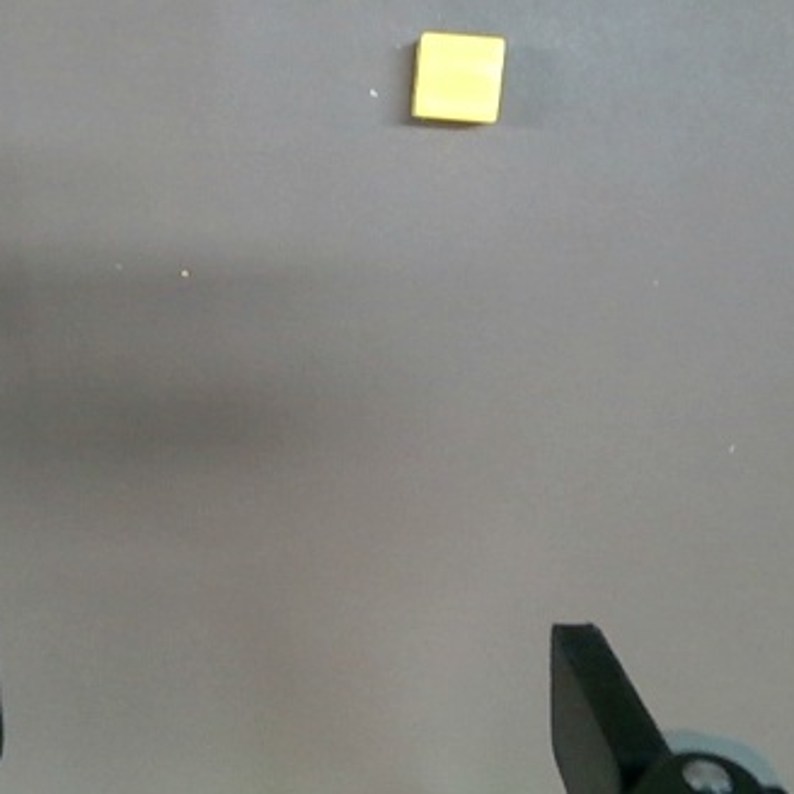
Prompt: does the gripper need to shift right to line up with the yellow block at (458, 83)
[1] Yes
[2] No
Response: [1]

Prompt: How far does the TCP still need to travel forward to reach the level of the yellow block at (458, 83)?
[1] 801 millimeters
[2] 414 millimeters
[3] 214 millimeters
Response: [2]

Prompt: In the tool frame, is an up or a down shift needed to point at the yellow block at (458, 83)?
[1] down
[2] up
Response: [2]

